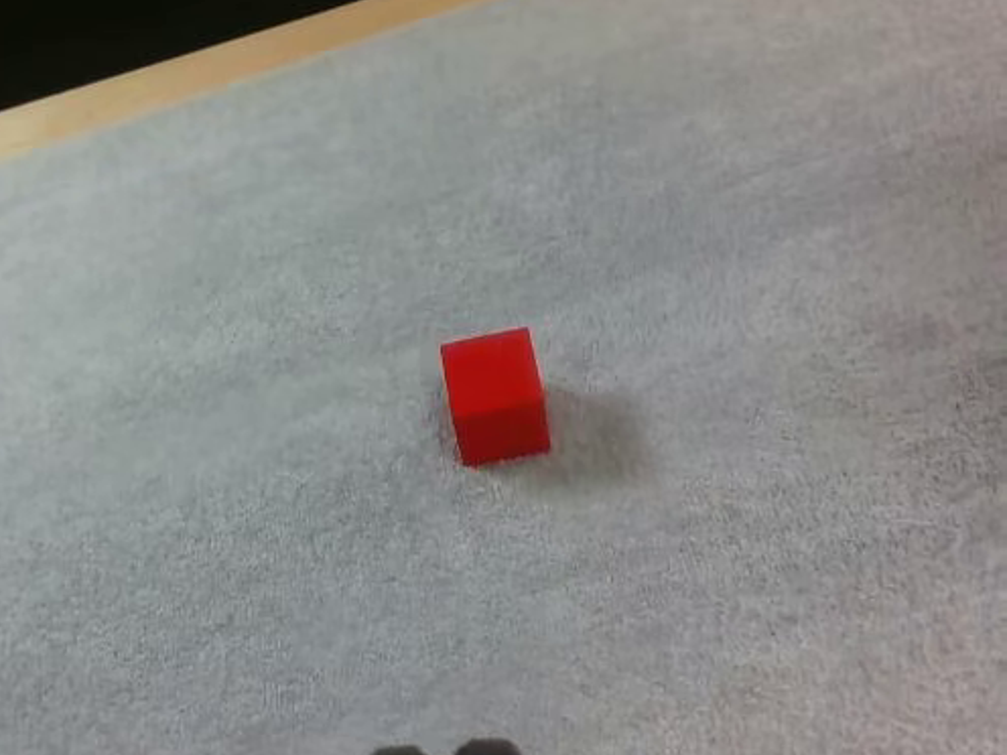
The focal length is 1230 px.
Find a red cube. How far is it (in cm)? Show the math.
Location: (490, 370)
Edges: (484, 334), (508, 458)
Size in pixels = √((508 − 484)² + (458 − 334)²) = 126 px
Real size ≈ 5.4 cm
Depth = focal length × real size ÷ size in pixels = 1230 × 5.4 ÷ 126 = 52.7 cm
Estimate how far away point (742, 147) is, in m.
0.610
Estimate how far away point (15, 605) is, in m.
0.541
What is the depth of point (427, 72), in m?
0.693
